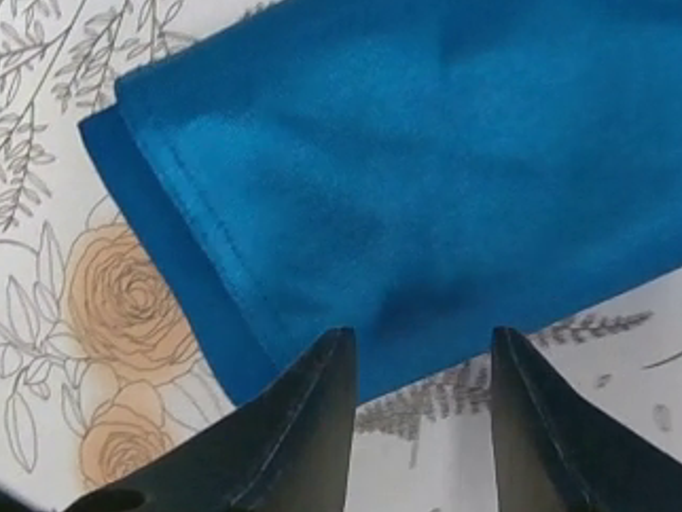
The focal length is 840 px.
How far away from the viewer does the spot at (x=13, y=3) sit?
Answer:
8.4 inches
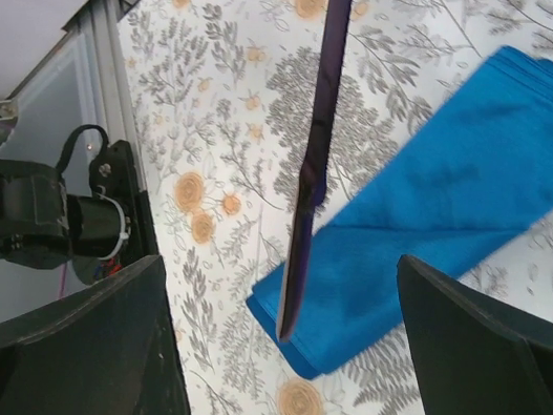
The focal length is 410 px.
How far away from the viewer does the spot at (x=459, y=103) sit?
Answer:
10.1 inches
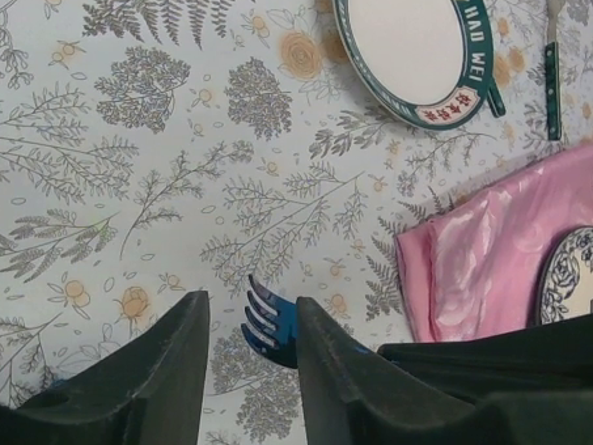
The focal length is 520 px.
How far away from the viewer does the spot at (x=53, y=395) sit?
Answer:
2.8 inches
